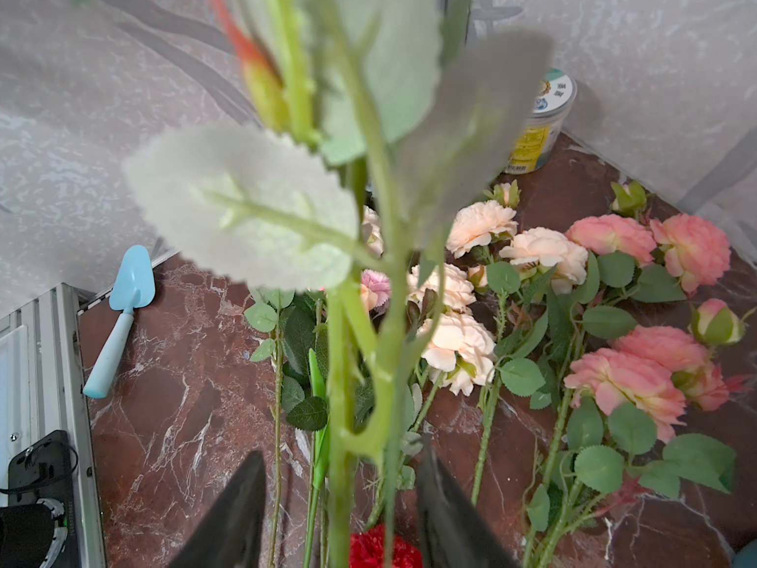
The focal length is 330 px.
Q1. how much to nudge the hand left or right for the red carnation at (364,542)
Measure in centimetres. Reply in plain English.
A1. The left/right gap between the gripper fingers and the red carnation at (364,542) measures 2.1 centimetres to the right.

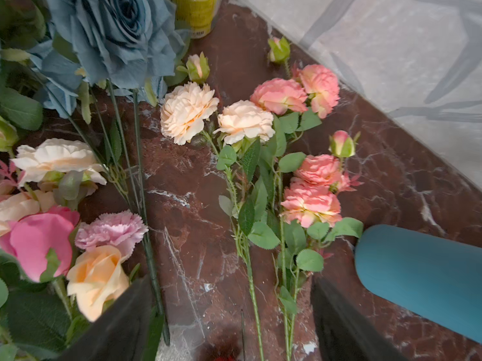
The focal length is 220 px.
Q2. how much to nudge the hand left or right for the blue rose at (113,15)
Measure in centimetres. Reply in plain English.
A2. The left/right gap between the gripper fingers and the blue rose at (113,15) measures 8.0 centimetres to the left.

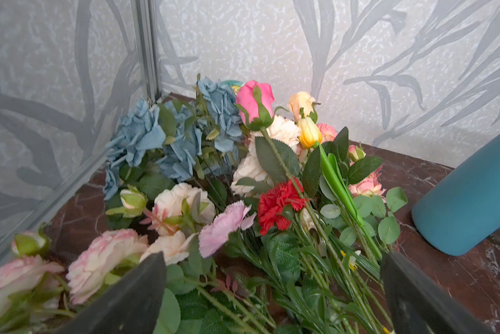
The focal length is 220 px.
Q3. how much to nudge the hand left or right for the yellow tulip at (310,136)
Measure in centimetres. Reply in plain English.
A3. The left/right gap between the gripper fingers and the yellow tulip at (310,136) measures 5.5 centimetres to the right.

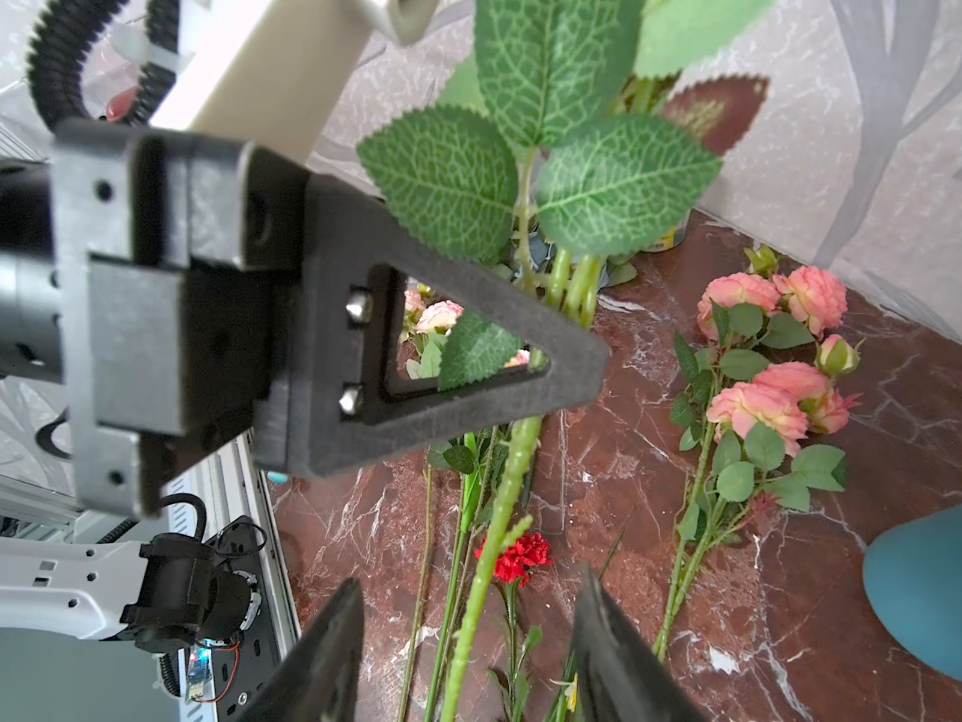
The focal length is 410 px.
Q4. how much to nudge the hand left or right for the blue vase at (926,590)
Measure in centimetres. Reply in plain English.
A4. The left/right gap between the gripper fingers and the blue vase at (926,590) measures 29.9 centimetres to the right.

